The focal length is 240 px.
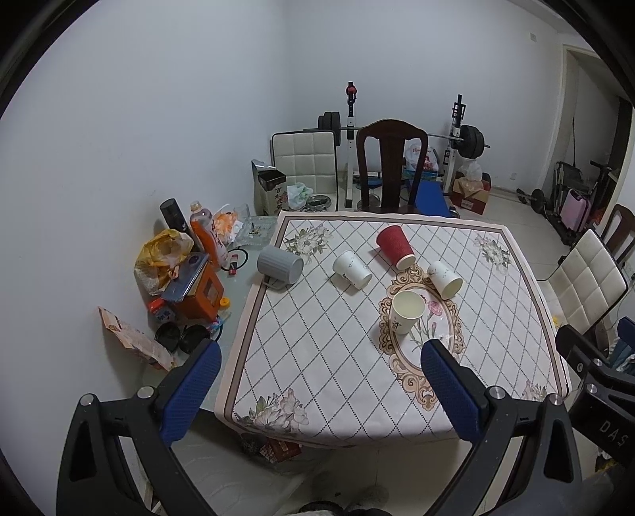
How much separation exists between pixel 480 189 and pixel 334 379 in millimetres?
2268

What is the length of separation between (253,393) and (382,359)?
292 mm

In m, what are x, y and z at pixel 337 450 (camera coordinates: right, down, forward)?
(0.085, 0.845, 0.901)

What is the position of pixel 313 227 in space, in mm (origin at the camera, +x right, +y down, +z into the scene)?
(-19, -142, 822)

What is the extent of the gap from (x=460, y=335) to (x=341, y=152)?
87.03 inches

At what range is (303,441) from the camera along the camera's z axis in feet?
1.399

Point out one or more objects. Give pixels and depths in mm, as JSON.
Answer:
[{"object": "grey cup", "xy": [279, 264], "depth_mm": 615}, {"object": "red cup", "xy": [394, 246], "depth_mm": 645}, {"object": "table", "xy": [337, 357], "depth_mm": 510}, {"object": "cream paper cup", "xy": [406, 312], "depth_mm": 483}]

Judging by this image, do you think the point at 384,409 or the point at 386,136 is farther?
the point at 386,136

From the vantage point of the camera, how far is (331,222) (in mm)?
834

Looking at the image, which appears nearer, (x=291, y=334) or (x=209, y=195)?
(x=291, y=334)

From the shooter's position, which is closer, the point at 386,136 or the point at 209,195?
the point at 209,195

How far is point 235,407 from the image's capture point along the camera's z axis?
1.437 ft

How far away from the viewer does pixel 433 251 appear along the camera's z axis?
708 mm

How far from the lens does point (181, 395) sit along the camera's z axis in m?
0.071

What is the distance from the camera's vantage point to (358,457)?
2.852 feet

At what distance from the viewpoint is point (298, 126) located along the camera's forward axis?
2145 mm

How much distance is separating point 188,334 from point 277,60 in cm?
185.4

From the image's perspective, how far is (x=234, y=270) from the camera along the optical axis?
71.3 centimetres
